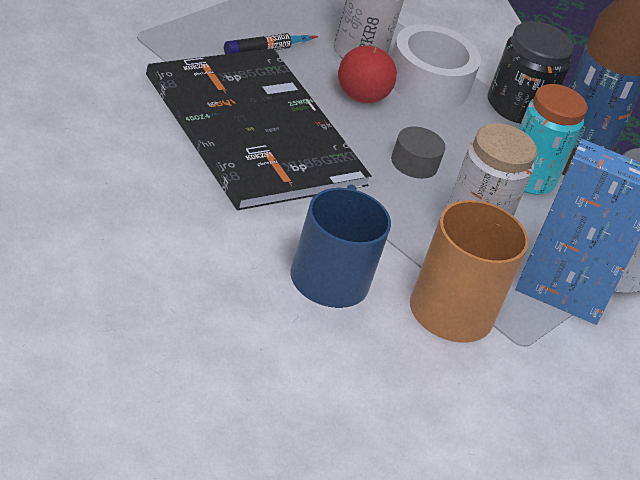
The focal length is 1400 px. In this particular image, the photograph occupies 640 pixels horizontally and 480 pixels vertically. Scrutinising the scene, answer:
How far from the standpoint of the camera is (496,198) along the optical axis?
1.41 metres

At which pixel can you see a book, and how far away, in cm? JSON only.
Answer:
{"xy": [256, 127], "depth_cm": 153.2}

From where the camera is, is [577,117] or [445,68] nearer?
[577,117]

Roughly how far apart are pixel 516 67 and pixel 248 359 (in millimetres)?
542

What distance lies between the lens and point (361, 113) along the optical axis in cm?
162.0

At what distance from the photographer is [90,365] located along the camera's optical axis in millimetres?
1249

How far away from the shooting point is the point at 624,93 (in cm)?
154.0

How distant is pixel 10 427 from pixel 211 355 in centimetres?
20.2

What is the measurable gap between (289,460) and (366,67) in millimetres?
543

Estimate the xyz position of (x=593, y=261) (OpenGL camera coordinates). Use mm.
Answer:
(272, -21, -1394)

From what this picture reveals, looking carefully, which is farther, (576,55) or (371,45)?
(576,55)

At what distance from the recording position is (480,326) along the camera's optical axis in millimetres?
1366

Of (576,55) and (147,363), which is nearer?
(147,363)

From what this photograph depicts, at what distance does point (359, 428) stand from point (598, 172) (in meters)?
0.33

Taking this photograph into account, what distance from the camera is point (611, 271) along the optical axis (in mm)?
1393

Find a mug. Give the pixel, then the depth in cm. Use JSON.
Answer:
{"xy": [464, 280], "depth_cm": 132.2}

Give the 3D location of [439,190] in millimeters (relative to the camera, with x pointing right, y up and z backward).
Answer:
(132, 55, -1546)

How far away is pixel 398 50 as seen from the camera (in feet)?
5.42

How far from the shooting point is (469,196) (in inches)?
55.75
